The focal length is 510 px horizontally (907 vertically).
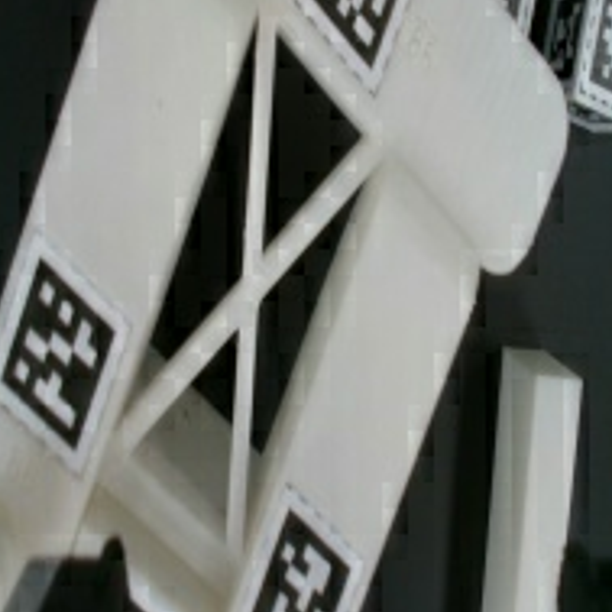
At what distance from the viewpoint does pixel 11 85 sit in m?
0.209

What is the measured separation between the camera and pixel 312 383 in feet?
0.431

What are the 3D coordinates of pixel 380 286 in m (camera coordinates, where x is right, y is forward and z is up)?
(0.019, 0.130, 0.003)

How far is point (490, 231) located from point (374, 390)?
1.63 inches

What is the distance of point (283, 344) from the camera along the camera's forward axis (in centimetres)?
23.0

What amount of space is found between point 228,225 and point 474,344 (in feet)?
0.386

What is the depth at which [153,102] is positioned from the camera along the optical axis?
0.398ft

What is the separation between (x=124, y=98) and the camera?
120mm

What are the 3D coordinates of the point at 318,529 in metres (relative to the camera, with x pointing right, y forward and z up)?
(0.003, 0.134, -0.033)

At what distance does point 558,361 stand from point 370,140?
0.139 metres

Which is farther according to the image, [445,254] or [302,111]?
[302,111]

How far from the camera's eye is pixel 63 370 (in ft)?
0.406

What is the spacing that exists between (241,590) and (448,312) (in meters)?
0.068

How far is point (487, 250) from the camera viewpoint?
0.141 metres

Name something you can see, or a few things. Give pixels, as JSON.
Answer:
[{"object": "chair", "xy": [267, 289]}]

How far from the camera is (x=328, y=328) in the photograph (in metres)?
0.134

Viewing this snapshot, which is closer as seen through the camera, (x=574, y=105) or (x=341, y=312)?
(x=341, y=312)

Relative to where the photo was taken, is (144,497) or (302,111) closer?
(144,497)
